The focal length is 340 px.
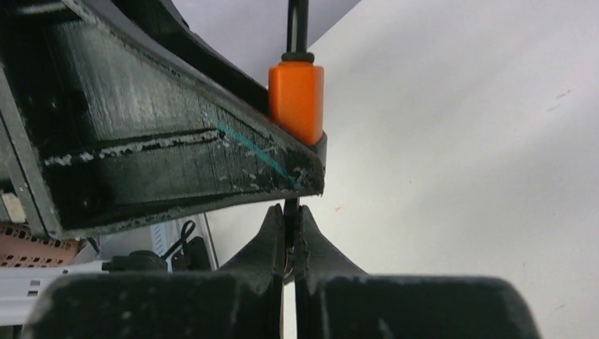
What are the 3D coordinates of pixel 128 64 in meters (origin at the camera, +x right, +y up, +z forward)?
(-0.048, 0.030, 0.095)

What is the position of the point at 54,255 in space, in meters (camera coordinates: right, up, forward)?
(-0.526, -0.185, 0.709)

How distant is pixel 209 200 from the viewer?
0.352 ft

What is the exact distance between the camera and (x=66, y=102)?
9.7 centimetres

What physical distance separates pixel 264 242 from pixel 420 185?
12.37 inches

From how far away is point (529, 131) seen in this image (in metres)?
0.336

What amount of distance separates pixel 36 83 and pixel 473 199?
0.356 metres

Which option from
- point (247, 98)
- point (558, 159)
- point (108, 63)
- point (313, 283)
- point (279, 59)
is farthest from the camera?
point (279, 59)

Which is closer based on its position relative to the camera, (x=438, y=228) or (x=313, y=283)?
(x=313, y=283)

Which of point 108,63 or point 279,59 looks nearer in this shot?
point 108,63

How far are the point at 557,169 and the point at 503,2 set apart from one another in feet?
0.720

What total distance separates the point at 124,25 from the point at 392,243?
0.338 metres

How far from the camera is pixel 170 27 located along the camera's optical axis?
0.141m

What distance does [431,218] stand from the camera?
35.7cm

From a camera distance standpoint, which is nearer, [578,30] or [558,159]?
[558,159]

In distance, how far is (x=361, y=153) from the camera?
1.431ft

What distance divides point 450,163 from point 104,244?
2.219 feet

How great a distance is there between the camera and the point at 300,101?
0.108 meters

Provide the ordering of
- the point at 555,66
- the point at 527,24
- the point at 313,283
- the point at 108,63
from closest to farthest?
the point at 313,283 < the point at 108,63 < the point at 555,66 < the point at 527,24

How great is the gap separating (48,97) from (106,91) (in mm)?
15

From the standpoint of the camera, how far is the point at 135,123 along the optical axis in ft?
0.329

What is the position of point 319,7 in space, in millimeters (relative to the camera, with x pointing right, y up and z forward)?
(32, 270, 565)

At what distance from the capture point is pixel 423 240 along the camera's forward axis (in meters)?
0.352
